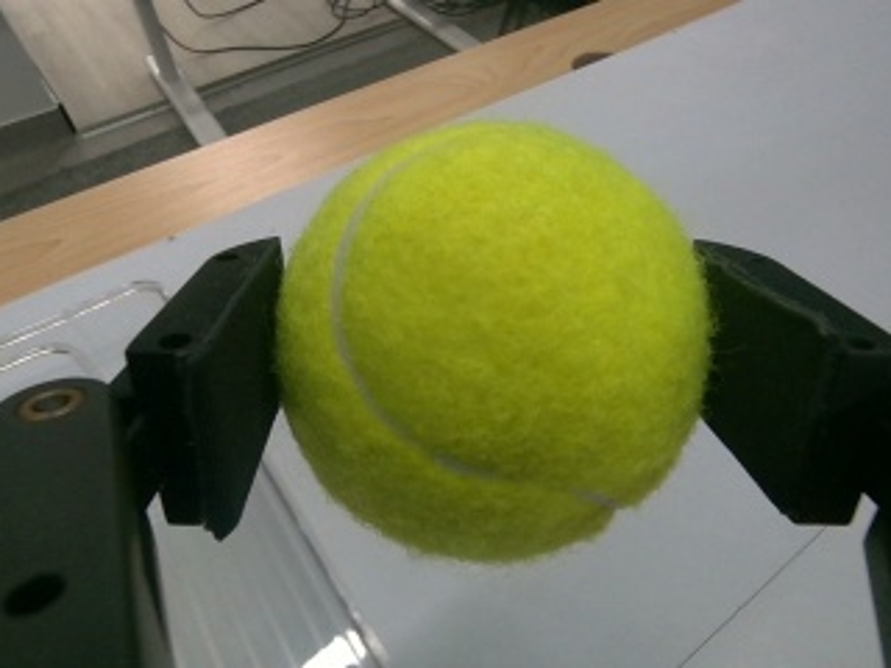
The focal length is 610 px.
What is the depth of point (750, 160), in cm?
36.6
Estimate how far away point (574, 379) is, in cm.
8.2
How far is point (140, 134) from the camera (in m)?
1.538
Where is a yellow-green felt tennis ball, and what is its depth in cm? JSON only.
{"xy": [494, 335], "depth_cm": 8.2}
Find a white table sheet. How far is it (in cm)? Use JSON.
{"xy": [870, 126], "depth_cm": 39.0}
